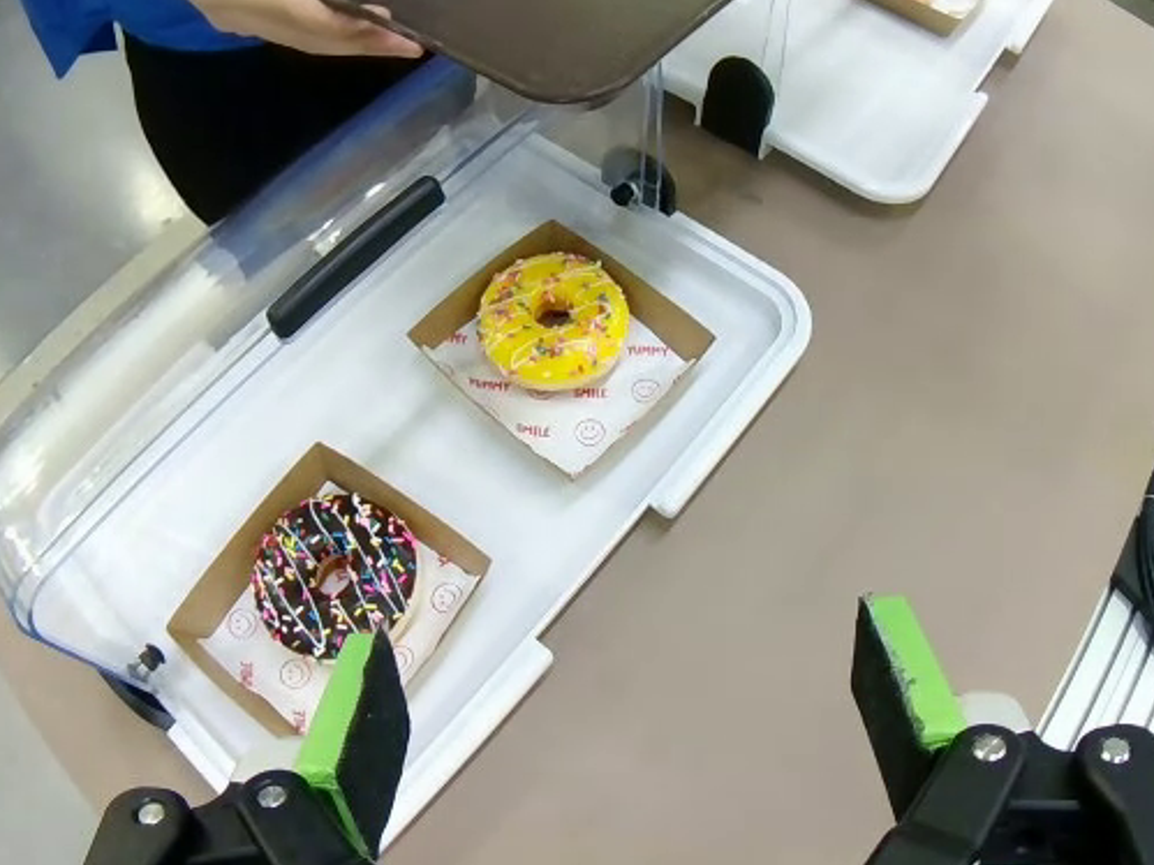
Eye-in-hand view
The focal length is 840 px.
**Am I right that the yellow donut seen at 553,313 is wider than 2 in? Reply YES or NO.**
YES

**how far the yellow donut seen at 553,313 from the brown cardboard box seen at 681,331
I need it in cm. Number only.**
8.0

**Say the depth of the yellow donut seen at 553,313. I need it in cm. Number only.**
51.8

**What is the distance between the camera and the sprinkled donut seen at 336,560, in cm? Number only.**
42.1

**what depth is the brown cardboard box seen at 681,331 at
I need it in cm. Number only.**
51.7

